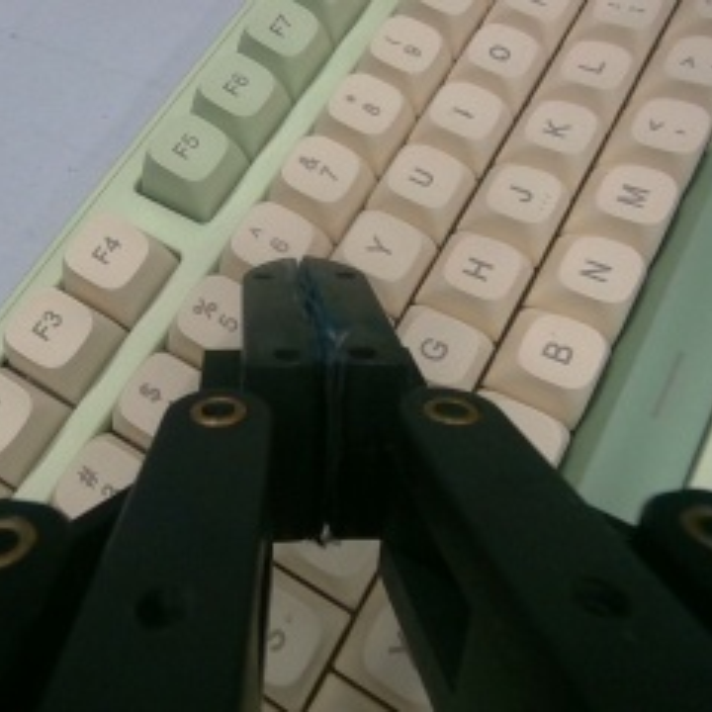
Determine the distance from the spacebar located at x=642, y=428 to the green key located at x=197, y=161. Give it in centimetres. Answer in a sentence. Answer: The straight-line distance between the spacebar located at x=642, y=428 and the green key located at x=197, y=161 is 9.7 centimetres.
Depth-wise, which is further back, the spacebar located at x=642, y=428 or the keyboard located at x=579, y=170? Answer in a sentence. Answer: Comparing the spacebar located at x=642, y=428 with the keyboard located at x=579, y=170, the object at greater depth is the keyboard.
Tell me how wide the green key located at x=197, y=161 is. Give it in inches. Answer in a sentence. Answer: The estimated width of the green key located at x=197, y=161 is 0.7 inches.
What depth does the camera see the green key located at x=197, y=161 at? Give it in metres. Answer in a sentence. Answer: In camera coordinates, the green key located at x=197, y=161 has a depth of 0.134 metres.
